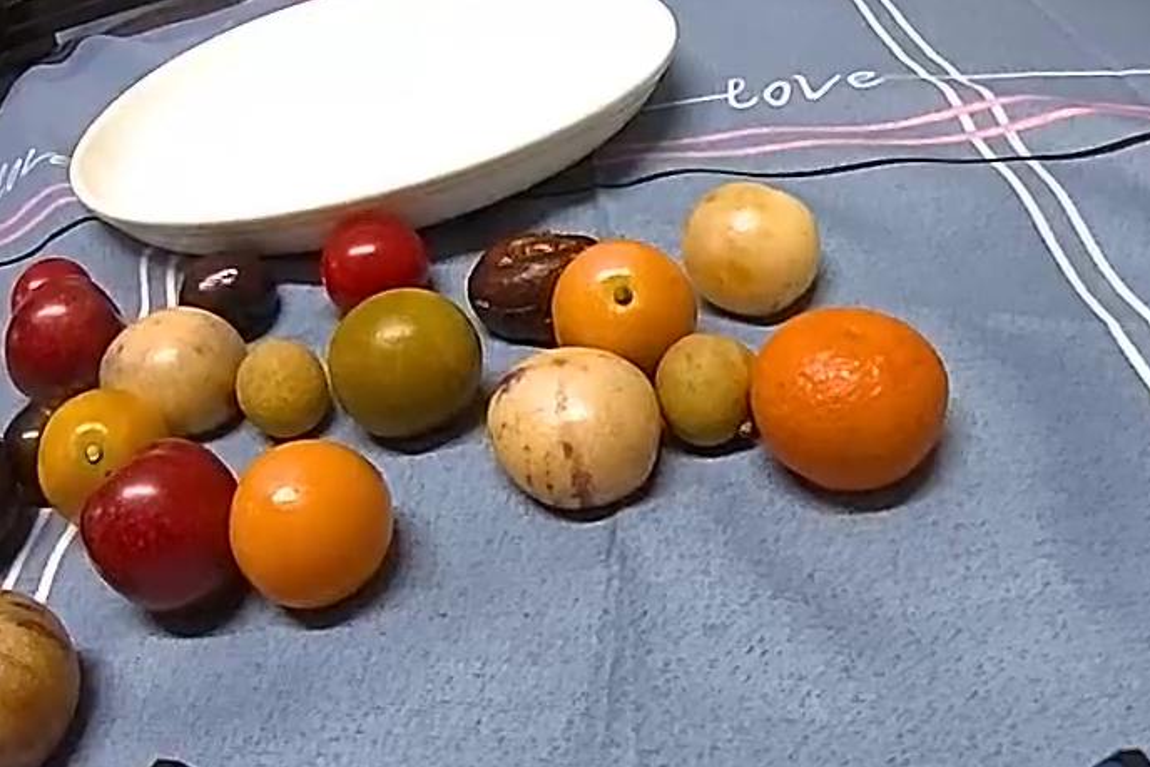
If this photo were rotated 90 degrees counterclockwise, would the beige round fruit located at <579, 411> be above or below the dark purple fruit located at <234, 289>?
[A] below
[B] above
Answer:
[B]
With the camera looking straight north, which compass direction, west or east, leads from the dark purple fruit located at <234, 289> toward the beige round fruit located at <579, 411>?
[A] east
[B] west
Answer:
[A]
